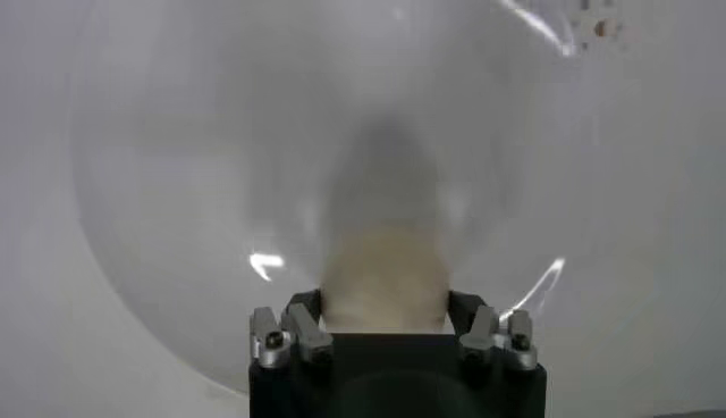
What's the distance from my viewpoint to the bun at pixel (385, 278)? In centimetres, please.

22.1

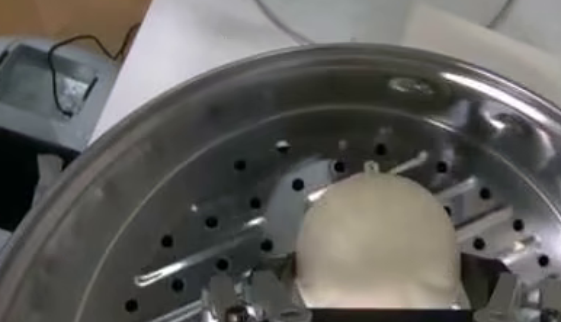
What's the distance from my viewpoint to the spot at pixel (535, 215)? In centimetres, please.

23.4

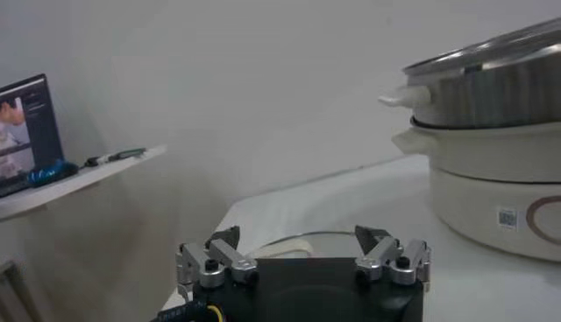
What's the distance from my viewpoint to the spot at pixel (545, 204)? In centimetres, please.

26.3

